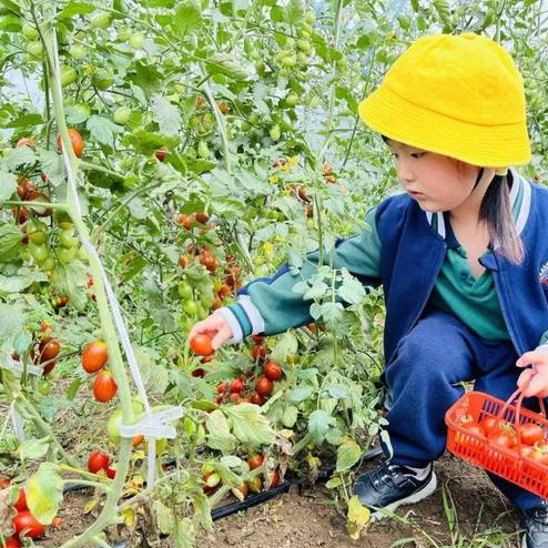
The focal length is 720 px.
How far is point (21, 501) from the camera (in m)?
1.19
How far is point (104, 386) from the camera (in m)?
1.03
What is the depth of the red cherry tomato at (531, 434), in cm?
152.5
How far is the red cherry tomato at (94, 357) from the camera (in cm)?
100.7
